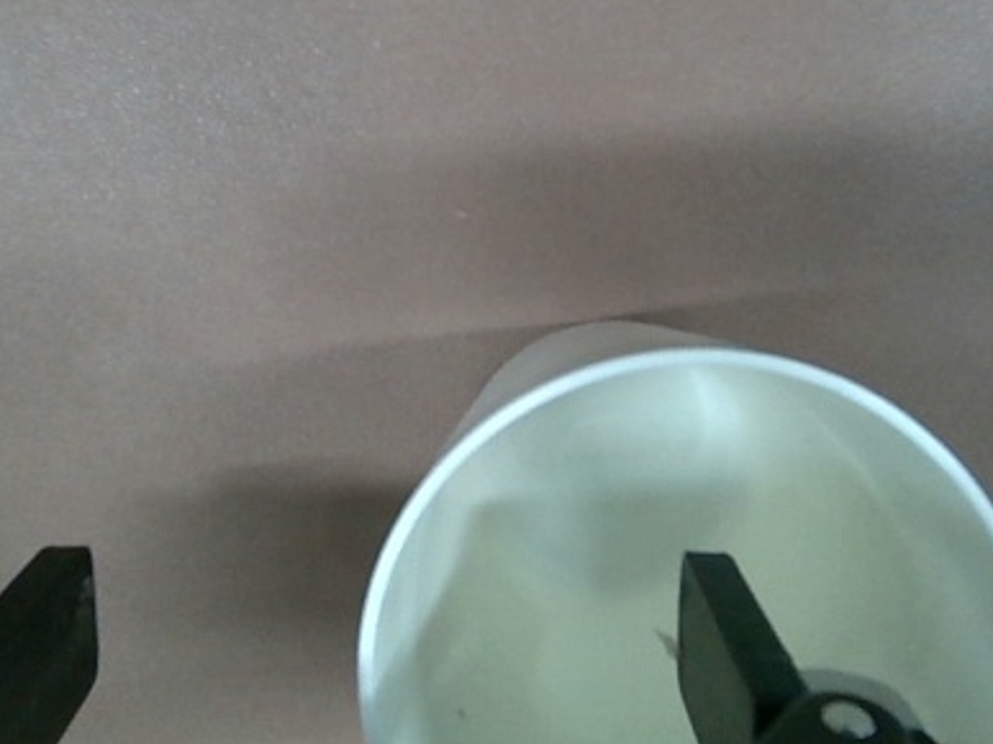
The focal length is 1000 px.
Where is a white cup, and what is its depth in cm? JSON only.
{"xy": [627, 445], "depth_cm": 19.4}
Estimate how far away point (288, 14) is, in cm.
19.2
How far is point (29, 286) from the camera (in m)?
0.197
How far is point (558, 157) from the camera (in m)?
0.192
